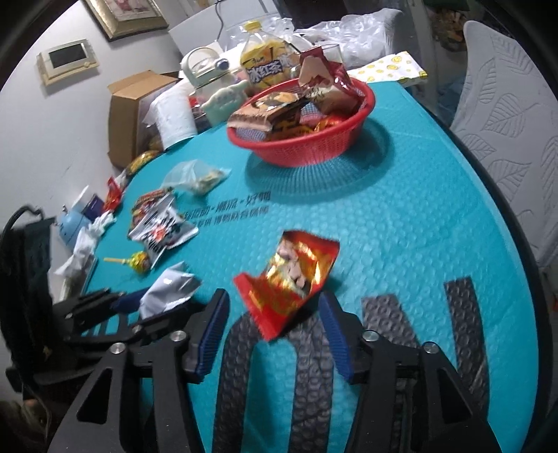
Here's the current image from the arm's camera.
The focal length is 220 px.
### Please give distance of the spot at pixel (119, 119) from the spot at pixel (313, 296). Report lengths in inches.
23.5

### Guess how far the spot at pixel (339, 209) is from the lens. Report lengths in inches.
7.1

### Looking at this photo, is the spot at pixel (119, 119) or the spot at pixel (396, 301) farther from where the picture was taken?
spot at pixel (119, 119)

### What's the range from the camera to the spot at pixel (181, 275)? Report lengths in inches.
6.1

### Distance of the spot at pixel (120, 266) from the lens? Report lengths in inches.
10.5

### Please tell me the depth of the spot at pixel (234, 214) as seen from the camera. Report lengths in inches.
9.0

